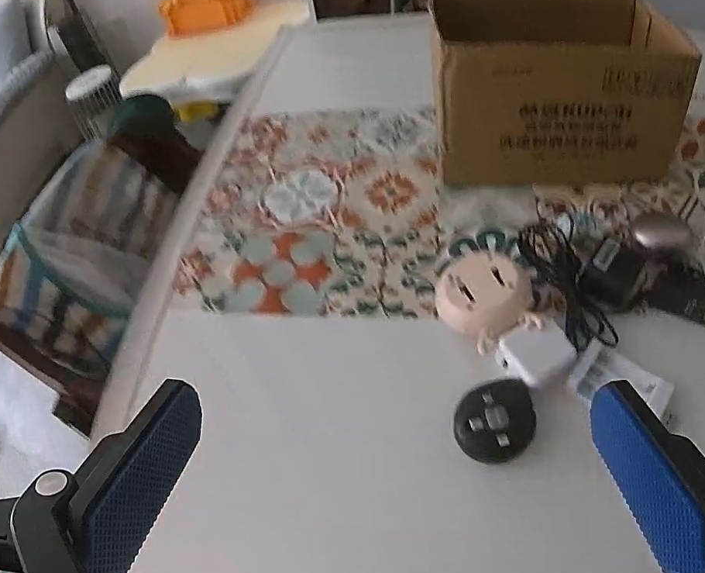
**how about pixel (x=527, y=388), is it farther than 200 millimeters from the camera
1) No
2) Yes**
2)

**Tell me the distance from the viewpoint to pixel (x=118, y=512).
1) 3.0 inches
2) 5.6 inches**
1)

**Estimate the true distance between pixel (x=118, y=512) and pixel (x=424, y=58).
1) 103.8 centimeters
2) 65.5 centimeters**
2)

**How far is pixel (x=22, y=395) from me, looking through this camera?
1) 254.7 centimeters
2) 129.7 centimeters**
2)

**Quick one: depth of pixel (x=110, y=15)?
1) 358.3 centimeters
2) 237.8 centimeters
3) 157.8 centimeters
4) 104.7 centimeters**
3)

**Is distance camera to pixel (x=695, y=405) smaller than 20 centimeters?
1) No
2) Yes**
1)

